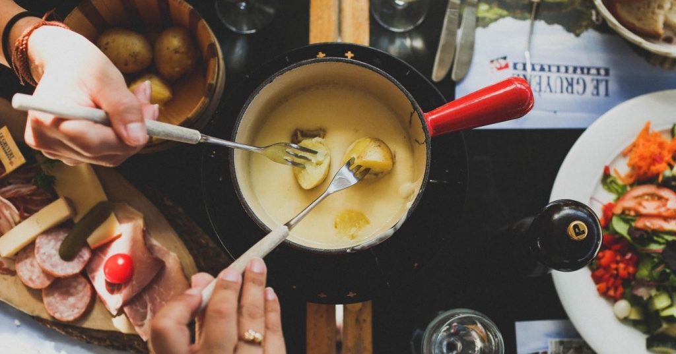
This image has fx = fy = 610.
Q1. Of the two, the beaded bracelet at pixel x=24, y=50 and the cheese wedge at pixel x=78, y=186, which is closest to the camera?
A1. the beaded bracelet

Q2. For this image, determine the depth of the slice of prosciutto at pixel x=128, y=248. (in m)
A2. 0.70m

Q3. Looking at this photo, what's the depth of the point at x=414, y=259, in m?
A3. 0.66m

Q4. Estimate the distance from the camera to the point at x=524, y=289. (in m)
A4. 0.76m

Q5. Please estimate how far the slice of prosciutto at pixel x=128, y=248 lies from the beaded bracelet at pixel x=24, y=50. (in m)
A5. 0.24m

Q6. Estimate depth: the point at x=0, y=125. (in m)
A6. 0.72m

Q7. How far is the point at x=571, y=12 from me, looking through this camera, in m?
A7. 0.79m

